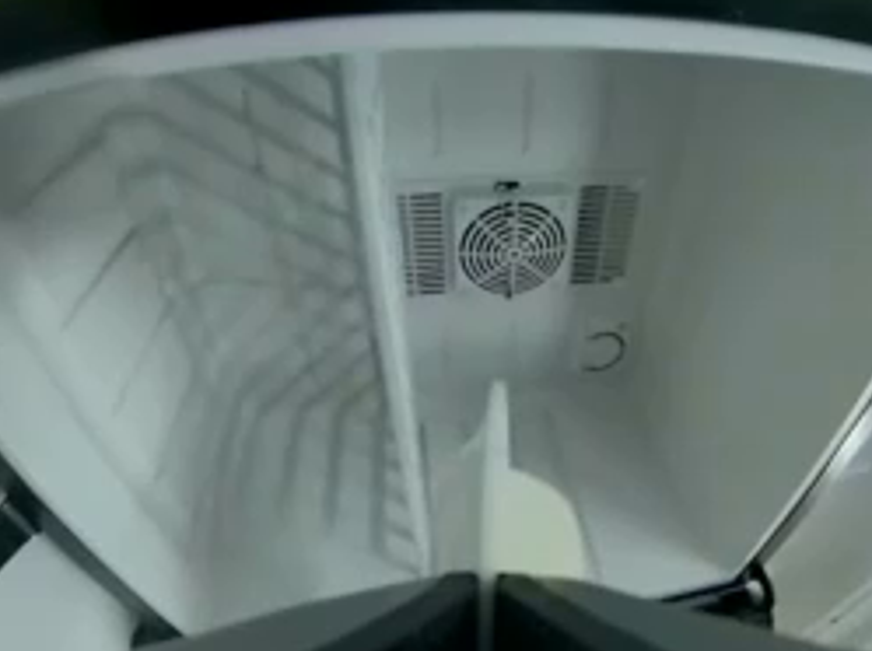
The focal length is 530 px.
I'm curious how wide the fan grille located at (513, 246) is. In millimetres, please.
78 mm
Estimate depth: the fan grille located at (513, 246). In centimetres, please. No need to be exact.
38 cm
